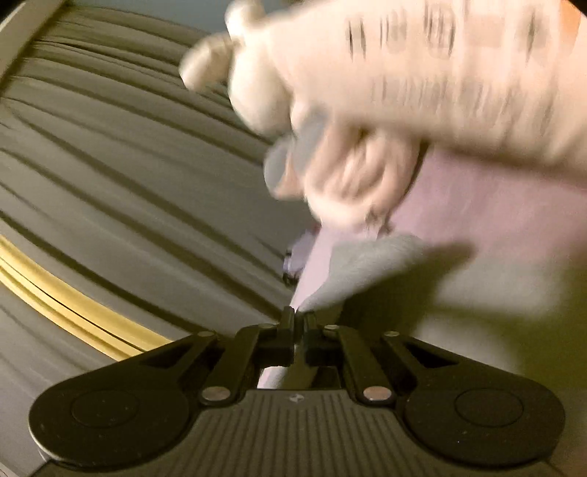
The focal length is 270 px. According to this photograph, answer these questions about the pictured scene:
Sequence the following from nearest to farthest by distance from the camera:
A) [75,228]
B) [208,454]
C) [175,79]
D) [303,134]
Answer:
[208,454]
[303,134]
[75,228]
[175,79]

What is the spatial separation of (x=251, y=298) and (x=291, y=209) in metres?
0.473

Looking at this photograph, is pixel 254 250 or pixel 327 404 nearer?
pixel 327 404

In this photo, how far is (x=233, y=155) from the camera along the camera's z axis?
4.034 feet

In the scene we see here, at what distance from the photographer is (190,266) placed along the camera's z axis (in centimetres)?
115.4

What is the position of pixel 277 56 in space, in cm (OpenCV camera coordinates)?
(-1.6, -16.6, 19.1)

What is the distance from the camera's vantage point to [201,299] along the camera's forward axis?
1.160 meters

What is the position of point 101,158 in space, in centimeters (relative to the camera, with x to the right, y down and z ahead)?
(-91.4, -42.6, 98.5)

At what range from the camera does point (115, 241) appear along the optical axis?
1013 mm

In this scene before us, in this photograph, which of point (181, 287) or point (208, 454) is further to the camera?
point (181, 287)

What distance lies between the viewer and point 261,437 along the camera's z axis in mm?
44

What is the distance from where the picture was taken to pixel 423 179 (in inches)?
10.65

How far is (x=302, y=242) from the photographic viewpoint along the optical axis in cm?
120.7

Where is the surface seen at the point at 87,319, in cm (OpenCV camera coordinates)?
(-98.5, 33.2, 96.9)

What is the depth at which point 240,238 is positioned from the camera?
125.3 cm

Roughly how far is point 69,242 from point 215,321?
80.4 centimetres

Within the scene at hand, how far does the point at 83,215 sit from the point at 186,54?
100.1 centimetres

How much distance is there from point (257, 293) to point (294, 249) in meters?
0.276

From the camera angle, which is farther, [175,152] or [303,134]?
[175,152]

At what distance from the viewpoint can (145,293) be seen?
3.493ft

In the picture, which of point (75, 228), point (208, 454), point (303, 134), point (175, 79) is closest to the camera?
point (208, 454)

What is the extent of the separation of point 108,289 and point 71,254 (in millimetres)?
258

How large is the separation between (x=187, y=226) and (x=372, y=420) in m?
1.219
